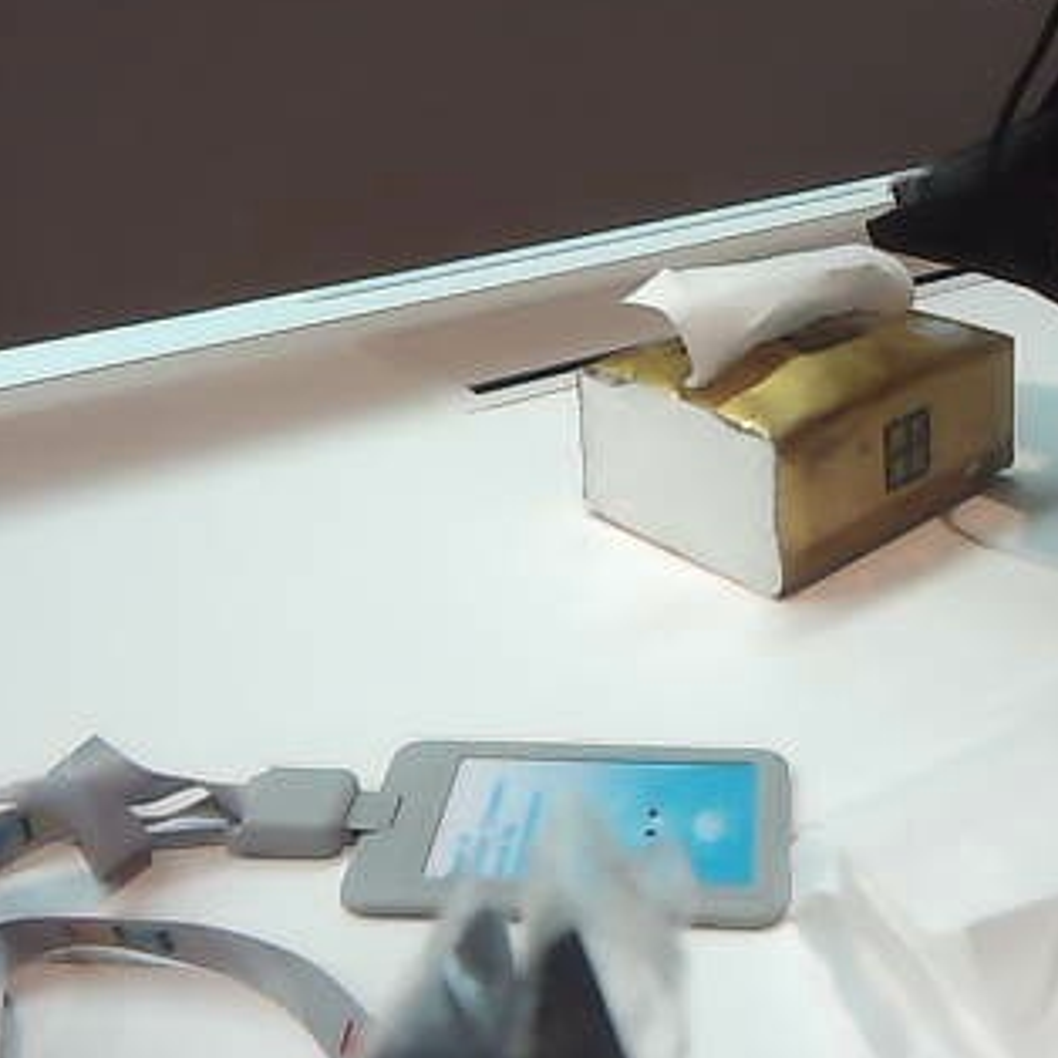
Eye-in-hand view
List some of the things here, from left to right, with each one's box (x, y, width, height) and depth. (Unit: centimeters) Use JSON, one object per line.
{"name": "gray badge holder", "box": [340, 741, 452, 186], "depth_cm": 37.7}
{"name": "gold tissue box", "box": [580, 313, 434, 283], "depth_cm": 51.0}
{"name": "white tissue", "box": [623, 246, 290, 141], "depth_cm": 51.4}

